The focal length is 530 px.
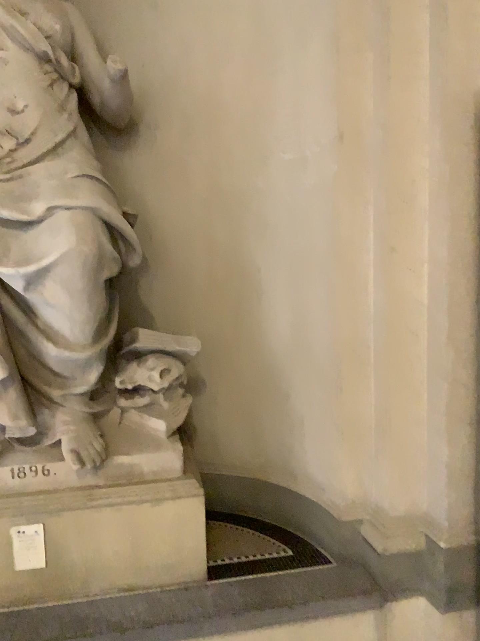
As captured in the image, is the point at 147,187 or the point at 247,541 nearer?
the point at 247,541

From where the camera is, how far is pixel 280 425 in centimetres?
318

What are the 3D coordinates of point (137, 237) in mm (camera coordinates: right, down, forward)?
(-660, -514, 3404)

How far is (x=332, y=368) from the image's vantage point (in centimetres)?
277

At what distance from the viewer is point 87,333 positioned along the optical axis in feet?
7.88

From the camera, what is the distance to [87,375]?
2541 millimetres

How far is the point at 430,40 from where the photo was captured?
2.42m

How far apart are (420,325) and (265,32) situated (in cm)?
188

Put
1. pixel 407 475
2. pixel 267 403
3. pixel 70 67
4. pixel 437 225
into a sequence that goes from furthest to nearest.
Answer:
pixel 267 403, pixel 70 67, pixel 407 475, pixel 437 225

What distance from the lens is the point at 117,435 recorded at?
2654mm

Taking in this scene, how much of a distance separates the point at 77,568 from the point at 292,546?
113cm

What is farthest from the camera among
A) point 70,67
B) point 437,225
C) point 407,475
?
point 70,67

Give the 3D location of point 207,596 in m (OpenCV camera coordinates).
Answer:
(-0.15, 1.27, 2.45)

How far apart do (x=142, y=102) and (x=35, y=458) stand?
2.22 metres

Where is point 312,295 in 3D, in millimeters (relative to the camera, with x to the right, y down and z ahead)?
(387, -125, 2885)

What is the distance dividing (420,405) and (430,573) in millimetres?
808

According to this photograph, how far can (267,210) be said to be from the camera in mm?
3129

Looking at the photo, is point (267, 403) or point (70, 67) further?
point (267, 403)

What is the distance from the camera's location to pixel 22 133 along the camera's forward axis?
8.59 ft

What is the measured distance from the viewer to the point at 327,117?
8.69 ft

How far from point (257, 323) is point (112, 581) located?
1.57m

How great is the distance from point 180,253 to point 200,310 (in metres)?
0.39

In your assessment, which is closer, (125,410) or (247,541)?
(125,410)
